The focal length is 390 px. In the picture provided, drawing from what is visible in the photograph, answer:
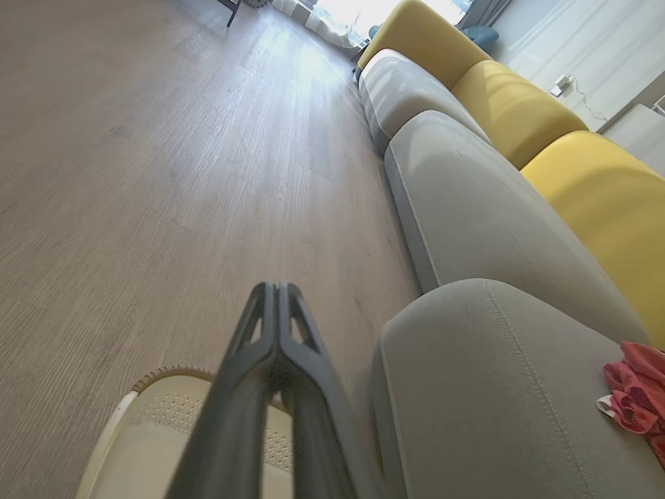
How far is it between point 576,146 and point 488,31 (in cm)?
200.9

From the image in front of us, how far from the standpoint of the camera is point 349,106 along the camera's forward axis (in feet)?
7.410

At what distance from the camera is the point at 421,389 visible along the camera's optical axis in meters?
0.608

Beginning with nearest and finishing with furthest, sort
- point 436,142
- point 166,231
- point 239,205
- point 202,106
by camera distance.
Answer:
point 166,231 < point 239,205 < point 202,106 < point 436,142

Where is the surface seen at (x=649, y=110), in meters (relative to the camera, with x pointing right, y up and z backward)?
(1.435, 0.634, -1.854)

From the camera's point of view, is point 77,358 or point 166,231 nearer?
point 77,358

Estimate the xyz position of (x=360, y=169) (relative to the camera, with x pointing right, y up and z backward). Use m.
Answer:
(0.114, 0.336, -1.646)

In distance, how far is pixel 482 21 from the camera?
11.307ft

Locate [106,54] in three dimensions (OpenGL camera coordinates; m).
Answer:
(-0.684, 0.596, -1.086)

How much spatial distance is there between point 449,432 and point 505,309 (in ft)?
0.664

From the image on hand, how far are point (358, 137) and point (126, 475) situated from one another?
177.2 centimetres

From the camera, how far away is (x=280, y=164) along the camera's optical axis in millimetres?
1253

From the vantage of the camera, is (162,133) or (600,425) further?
(162,133)

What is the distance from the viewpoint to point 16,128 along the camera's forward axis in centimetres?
69.0

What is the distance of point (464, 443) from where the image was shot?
1.667 feet

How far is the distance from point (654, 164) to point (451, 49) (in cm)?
147.4

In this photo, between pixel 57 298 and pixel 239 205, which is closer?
pixel 57 298

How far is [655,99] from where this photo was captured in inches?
75.43

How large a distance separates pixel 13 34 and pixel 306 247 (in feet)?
3.102

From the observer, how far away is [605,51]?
2.217 metres

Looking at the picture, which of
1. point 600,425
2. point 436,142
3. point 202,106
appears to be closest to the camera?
point 600,425

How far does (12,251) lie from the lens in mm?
528

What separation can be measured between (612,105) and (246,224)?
2015mm
